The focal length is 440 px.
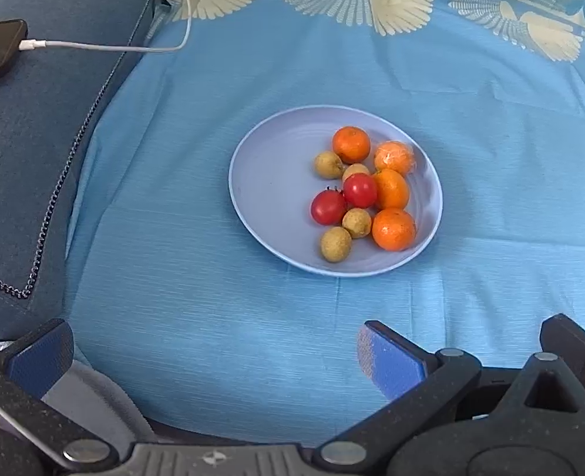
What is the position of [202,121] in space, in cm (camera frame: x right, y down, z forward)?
(-9.5, -12.5, 45.3)

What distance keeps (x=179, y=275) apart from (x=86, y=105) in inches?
8.14

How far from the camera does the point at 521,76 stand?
535 mm

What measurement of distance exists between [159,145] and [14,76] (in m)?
0.17

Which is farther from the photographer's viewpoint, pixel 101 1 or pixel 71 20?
pixel 101 1

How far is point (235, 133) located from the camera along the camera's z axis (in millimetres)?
446

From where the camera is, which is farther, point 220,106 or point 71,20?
point 220,106

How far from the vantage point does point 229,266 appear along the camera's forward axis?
0.37 metres

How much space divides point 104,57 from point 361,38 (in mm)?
335

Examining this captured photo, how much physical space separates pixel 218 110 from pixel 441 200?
0.837 feet

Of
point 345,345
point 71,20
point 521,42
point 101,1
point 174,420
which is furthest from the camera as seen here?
point 521,42

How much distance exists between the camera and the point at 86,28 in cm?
38.6

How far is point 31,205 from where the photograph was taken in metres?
0.31

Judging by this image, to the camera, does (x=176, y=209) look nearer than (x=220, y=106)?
Yes

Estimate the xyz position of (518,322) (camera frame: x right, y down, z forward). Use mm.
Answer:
(205, 75, 351)

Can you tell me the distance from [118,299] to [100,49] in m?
0.27

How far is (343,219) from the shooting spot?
1.237 ft

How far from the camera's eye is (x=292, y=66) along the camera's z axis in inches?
20.11

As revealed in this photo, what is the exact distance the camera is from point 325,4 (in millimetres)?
589

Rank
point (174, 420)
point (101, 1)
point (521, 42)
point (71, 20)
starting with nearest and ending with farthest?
point (174, 420)
point (71, 20)
point (101, 1)
point (521, 42)

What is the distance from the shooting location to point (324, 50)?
0.53 m

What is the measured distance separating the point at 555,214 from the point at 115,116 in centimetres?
49.7

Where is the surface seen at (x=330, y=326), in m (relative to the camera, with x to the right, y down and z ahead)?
(0.032, 0.070, 0.344)
